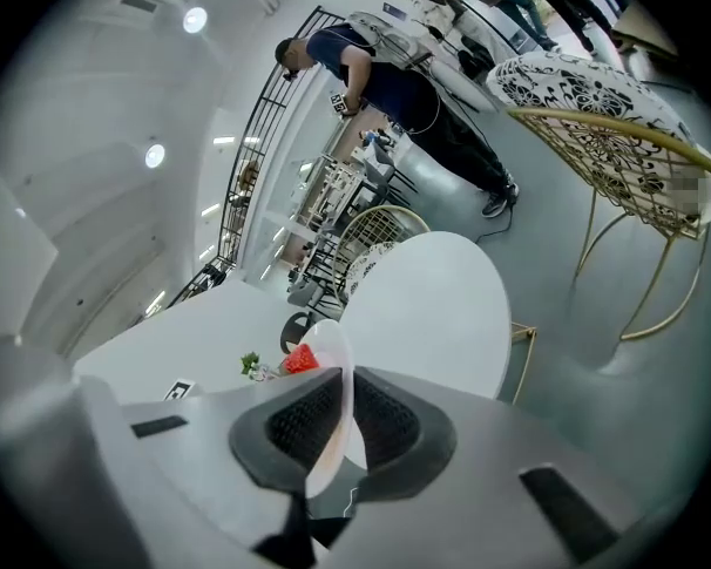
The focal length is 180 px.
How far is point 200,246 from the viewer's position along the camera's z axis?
471.0 cm

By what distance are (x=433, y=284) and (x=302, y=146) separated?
4928 mm

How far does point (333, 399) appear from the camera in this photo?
97mm

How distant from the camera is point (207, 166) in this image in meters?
3.336

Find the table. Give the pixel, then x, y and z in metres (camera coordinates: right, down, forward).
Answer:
[428,312], at (0.119, 0.046, 0.276)

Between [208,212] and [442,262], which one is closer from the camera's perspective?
[442,262]

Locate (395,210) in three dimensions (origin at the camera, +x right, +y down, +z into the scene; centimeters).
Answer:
(15.8, -28.7, 65.3)

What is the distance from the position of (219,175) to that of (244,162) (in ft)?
2.826

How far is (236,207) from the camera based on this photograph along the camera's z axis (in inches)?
170.24

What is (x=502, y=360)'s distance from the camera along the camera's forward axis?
145mm

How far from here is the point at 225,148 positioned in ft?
10.497

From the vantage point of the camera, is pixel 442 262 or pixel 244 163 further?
pixel 244 163

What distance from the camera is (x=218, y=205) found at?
13.865 feet

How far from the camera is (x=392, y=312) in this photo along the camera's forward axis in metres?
0.368

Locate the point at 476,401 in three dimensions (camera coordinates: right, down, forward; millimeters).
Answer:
(52, 49, 59)

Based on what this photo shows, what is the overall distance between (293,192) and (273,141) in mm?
1327

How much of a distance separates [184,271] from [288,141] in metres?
4.776

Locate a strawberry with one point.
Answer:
[299,360]
